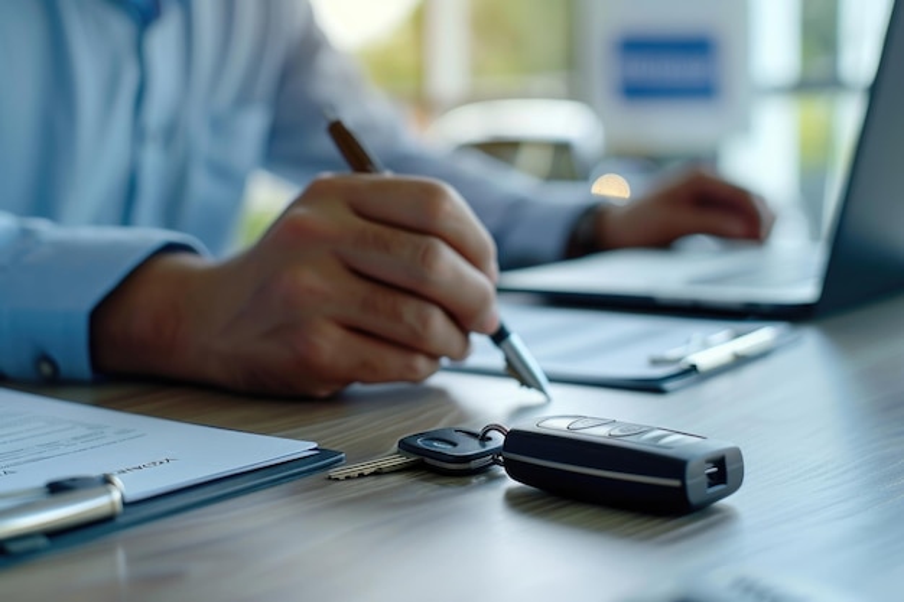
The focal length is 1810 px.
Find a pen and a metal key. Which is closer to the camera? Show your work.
Pen: at (503, 335), depth ~ 68.2 cm
Metal key: at (433, 454), depth ~ 56.5 cm
Compare the depths: 56.5 < 68.2
Closer: metal key
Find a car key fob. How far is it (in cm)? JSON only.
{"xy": [621, 462], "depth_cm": 52.4}
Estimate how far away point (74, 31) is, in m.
0.99
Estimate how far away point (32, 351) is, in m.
0.72
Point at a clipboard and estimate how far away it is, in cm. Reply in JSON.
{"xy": [628, 345], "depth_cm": 75.9}
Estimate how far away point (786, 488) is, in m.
0.54
